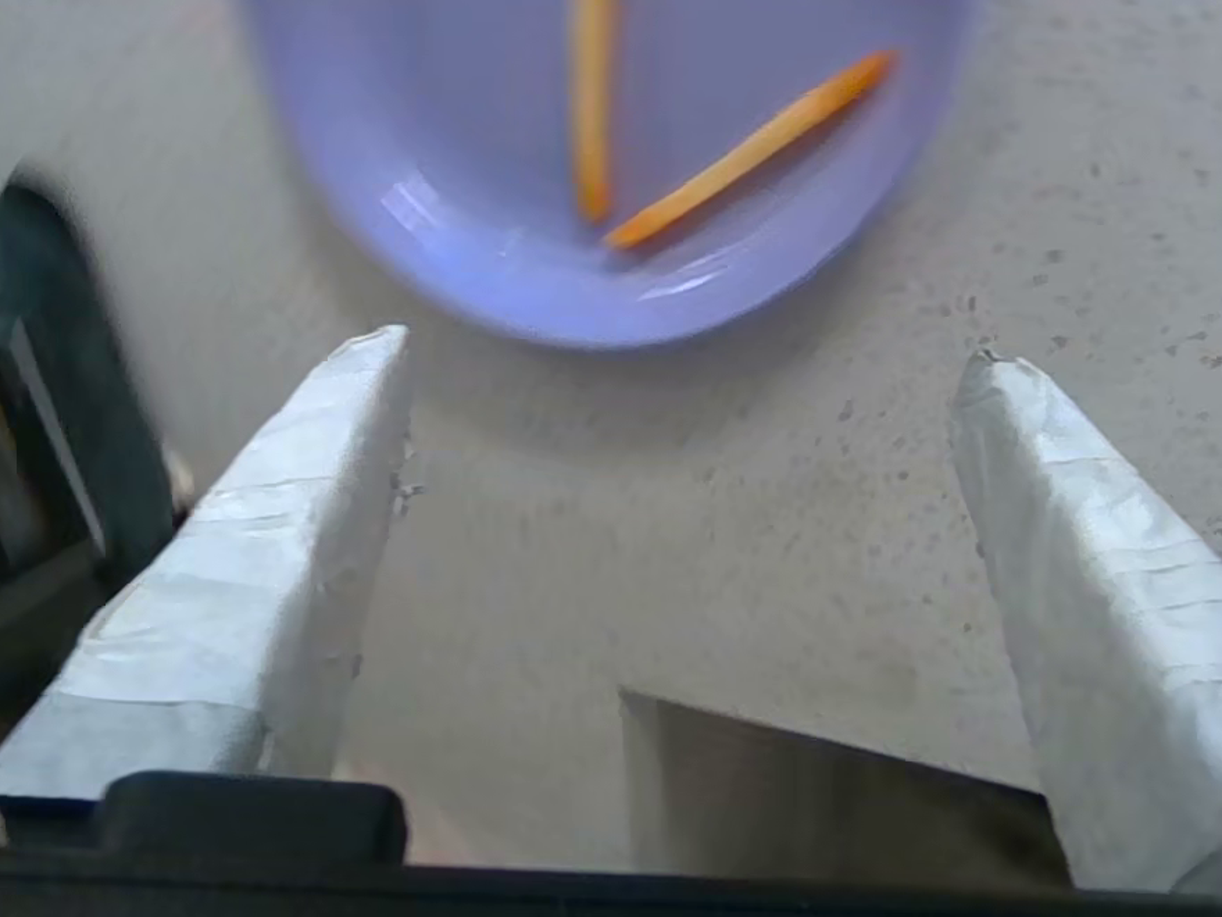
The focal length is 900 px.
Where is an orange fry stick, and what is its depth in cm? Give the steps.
Location: (850, 85)
Opposite edges: (612, 245), (896, 53)
Span in pixels = √((896 - 612)² + (245 - 53)²) = 343 px
Real span ≈ 8.7 cm
Depth = focal length · real span / span in pixels = 900 · 8.7 / 343 = 22.8 cm
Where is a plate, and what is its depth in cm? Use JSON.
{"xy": [406, 4], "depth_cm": 24.7}
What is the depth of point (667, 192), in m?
0.246
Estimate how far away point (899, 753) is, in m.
0.304
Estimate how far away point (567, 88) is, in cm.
24.4
